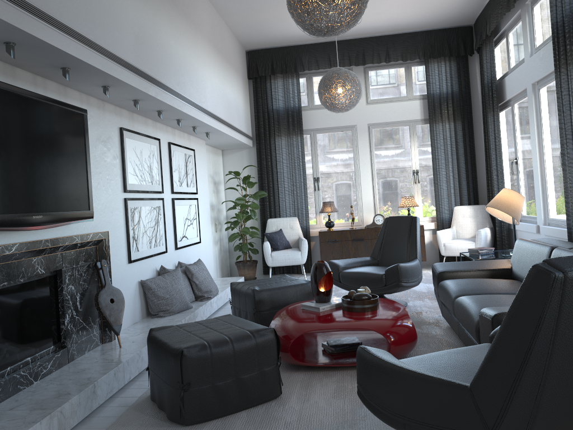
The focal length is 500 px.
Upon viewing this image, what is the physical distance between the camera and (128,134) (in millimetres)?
4067

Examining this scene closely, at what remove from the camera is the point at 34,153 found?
2.68m

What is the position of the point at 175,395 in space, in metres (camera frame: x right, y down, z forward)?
(-0.53, 0.96, 2.38)

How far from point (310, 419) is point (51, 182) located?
189 centimetres

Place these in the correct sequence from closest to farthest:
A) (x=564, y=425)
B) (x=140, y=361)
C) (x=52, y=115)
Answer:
(x=564, y=425) → (x=52, y=115) → (x=140, y=361)

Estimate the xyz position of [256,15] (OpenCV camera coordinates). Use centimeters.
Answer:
(-37, -216, 597)

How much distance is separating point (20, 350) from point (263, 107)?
5.19 meters

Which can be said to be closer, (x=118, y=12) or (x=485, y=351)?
(x=485, y=351)

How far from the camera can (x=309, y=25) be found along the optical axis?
2934mm

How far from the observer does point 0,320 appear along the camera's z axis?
252cm

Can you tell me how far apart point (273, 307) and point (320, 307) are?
78cm

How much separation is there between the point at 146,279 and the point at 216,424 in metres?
2.04

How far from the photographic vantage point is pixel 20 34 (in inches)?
90.0

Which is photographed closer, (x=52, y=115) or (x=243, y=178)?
(x=52, y=115)

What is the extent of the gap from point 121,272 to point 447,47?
5322 millimetres

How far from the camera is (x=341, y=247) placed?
6.71 meters

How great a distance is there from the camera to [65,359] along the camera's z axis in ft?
9.72

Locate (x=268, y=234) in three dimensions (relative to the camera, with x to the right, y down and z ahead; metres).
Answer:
(-0.24, 0.53, 6.70)

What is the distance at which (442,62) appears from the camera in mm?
6925

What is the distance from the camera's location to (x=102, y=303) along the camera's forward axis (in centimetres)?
325

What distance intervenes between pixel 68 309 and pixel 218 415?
124 centimetres

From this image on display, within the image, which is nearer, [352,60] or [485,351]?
[485,351]

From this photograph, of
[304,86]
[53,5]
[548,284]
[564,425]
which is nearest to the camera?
[548,284]
